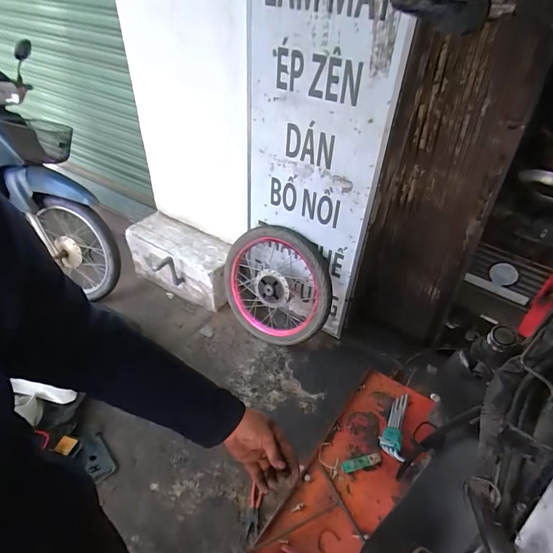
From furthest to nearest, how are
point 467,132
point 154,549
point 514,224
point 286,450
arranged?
point 514,224, point 467,132, point 154,549, point 286,450

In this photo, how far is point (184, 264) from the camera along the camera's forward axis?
5.852 feet

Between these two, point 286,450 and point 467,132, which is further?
point 467,132

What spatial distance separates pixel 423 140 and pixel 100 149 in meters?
1.803

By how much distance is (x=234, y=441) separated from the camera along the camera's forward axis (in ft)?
1.822

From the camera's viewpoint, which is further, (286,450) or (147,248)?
(147,248)

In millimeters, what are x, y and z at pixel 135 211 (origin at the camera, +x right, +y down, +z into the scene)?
(-870, -402, 2330)

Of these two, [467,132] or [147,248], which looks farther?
[147,248]

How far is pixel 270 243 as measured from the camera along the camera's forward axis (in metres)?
1.616

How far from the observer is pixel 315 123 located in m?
1.256

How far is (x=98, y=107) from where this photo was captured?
2.019 m

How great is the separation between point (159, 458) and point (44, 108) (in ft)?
6.891

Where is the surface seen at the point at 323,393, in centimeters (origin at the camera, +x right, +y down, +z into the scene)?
(19.6, 48.5, 152.9)

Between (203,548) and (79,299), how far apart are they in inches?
44.42

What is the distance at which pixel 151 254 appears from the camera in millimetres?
1909

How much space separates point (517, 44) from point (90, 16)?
1.632 meters

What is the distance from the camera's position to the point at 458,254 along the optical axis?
1.494 m

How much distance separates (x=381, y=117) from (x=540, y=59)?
44.1 cm

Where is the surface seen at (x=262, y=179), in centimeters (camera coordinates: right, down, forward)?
(-5.8, -39.3, 152.4)

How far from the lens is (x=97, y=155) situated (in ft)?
7.413

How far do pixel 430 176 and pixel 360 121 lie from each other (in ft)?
1.223

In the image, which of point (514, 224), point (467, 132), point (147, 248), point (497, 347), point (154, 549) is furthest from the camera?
point (147, 248)

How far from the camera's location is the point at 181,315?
1.900m
